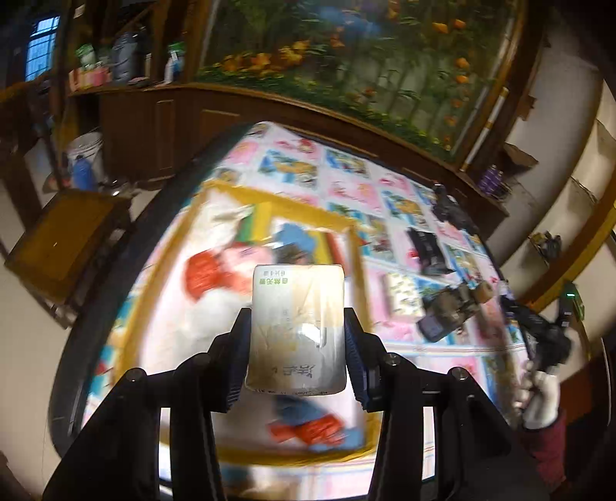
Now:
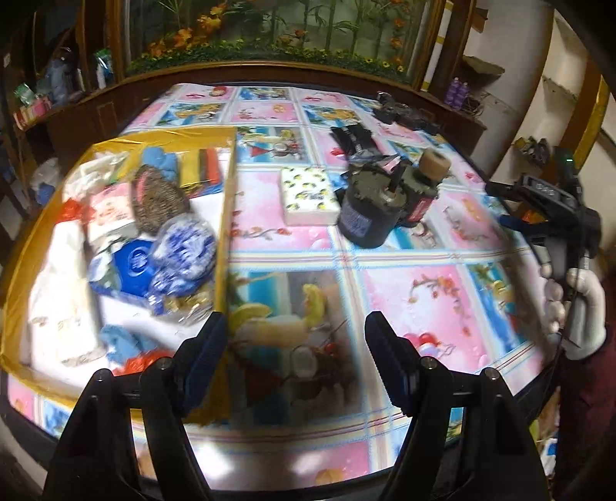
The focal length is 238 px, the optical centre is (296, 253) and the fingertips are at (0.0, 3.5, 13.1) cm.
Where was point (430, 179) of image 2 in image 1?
[478, 302]
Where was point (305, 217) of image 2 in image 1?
[403, 317]
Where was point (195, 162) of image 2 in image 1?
[323, 245]
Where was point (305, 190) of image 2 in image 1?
[406, 297]
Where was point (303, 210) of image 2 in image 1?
[404, 314]
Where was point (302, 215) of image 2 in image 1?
[401, 316]
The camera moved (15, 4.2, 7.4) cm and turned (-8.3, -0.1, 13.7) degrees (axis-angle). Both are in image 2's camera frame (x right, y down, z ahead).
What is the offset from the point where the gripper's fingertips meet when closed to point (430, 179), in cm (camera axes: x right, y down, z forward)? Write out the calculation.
In image 1: (478, 302)
Lens distortion: too large to triangulate
Depth by eye ≈ 22.4 cm
Right of the camera ≈ 14.9 cm
Down from the camera ≈ -8.1 cm
From the fingertips = (right, down, depth) - fingertips = (14.9, -8.1, 22.4) - (0.0, 3.5, 13.1) = (14.9, -11.6, 9.3) cm
Between the fingers? no
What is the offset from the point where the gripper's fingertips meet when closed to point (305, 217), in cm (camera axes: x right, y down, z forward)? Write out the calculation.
In image 1: (403, 317)
Lens distortion: too large to triangulate
Depth by eye ≈ 22.6 cm
Right of the camera = (x - centre x) · depth / focal length = (305 - 296) · 22.6 / 238 = 0.9 cm
Down from the camera = (y - centre y) · depth / focal length = (217 - 253) · 22.6 / 238 = -3.4 cm
From the fingertips = (right, down, depth) - fingertips = (0.9, -3.4, 22.6) - (0.0, 3.5, 13.1) = (0.9, -6.9, 9.5) cm
Between the fingers? no
